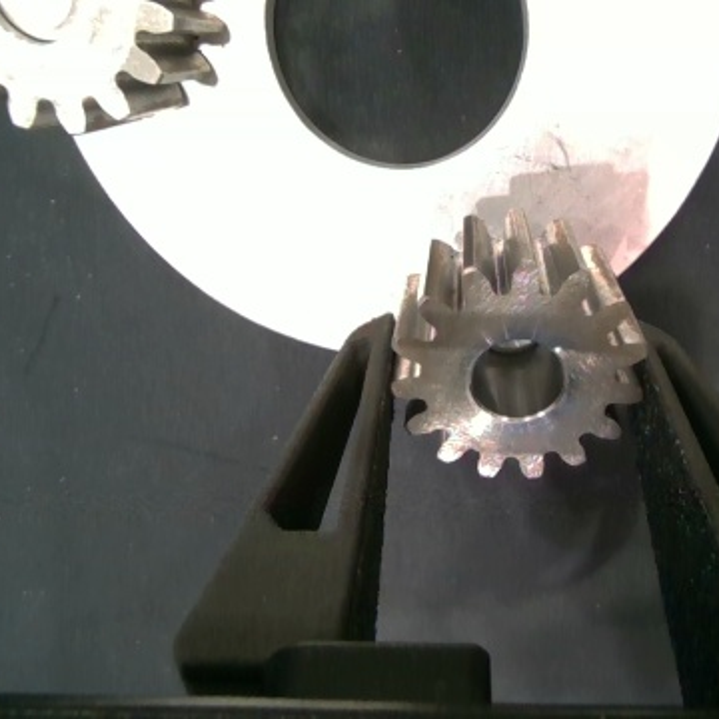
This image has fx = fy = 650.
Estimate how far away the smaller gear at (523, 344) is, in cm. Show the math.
True span ~ 4.0 cm
Opposite edges: (394, 340), (645, 349)
Apparent span = sqrt((645 - 394)**2 + (349 - 340)**2) = 251 px
Depth = focal length * true span / apparent span = 650 * 4.0 / 251 = 10.4 cm
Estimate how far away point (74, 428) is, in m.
0.17
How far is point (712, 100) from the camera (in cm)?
13.5
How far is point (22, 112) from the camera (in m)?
0.10
